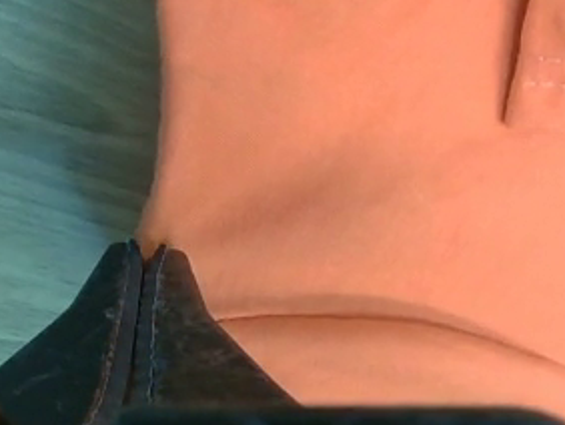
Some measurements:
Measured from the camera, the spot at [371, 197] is 19.8 cm away.
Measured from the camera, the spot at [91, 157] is 17.3 cm away.
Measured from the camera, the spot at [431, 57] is 18.5 cm away.
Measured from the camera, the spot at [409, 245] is 20.8 cm away.
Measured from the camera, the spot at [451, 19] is 18.1 cm away.
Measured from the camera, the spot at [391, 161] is 19.6 cm away.
